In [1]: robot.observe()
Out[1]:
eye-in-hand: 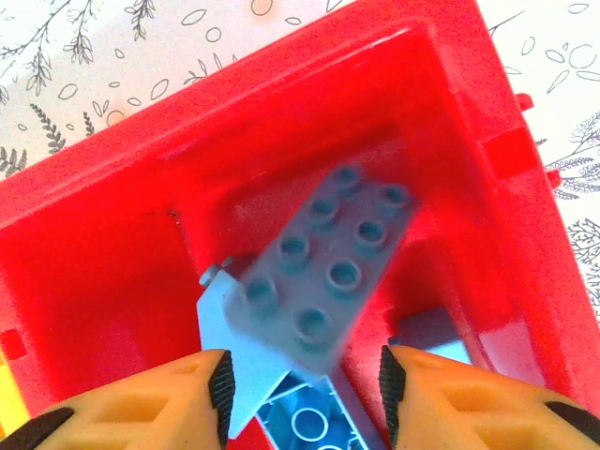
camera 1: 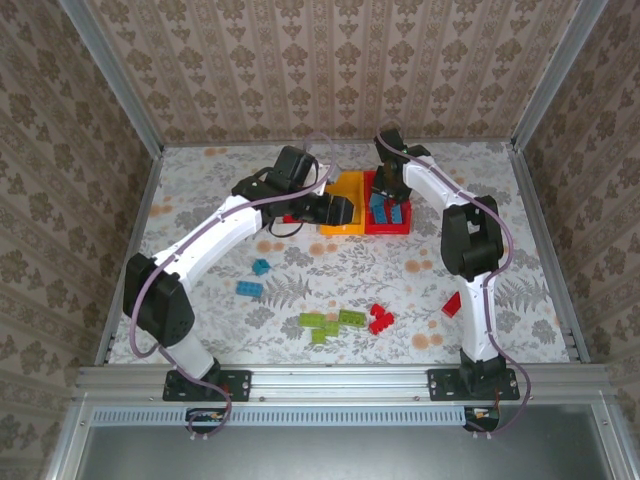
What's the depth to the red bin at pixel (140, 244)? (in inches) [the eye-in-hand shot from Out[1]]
approximately 5.1 in
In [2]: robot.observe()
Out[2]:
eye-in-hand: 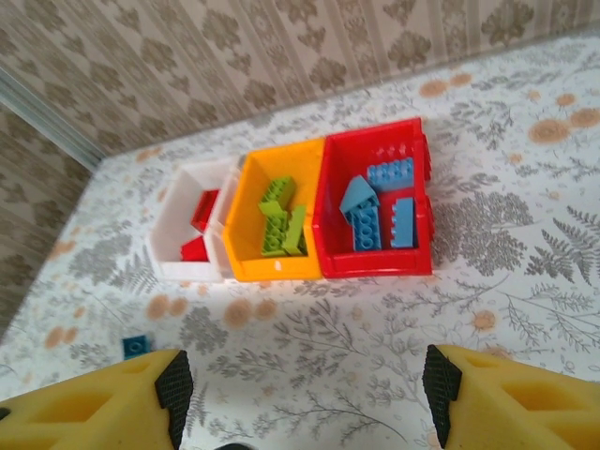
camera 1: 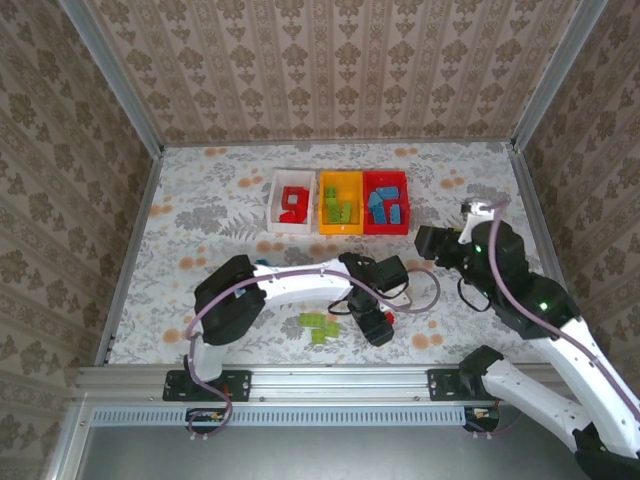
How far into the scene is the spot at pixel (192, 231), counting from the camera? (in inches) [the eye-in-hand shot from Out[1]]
approximately 6.1 in
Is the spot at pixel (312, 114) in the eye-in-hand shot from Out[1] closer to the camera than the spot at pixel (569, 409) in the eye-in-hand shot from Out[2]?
no
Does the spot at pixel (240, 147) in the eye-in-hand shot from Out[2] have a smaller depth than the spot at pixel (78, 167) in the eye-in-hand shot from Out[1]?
no
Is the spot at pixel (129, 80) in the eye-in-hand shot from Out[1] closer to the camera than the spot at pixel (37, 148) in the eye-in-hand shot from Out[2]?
yes
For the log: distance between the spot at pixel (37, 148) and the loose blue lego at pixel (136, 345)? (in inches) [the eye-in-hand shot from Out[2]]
approximately 23.5 in
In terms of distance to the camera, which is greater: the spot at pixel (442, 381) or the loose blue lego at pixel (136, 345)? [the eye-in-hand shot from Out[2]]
the loose blue lego at pixel (136, 345)
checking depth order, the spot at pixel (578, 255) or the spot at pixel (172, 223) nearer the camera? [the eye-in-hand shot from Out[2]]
the spot at pixel (578, 255)
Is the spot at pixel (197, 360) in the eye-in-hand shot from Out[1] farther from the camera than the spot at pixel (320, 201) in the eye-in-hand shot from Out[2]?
no
